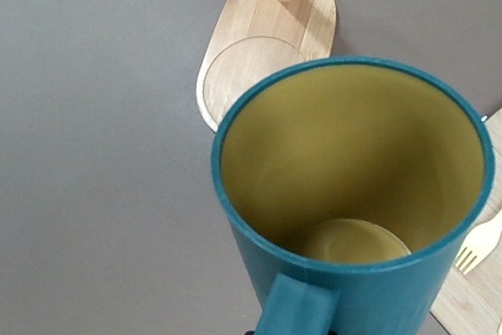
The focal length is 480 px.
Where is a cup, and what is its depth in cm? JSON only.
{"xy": [354, 163], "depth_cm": 20.6}
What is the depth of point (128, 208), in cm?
50.8
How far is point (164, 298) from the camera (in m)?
0.485
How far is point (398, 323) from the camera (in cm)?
16.1
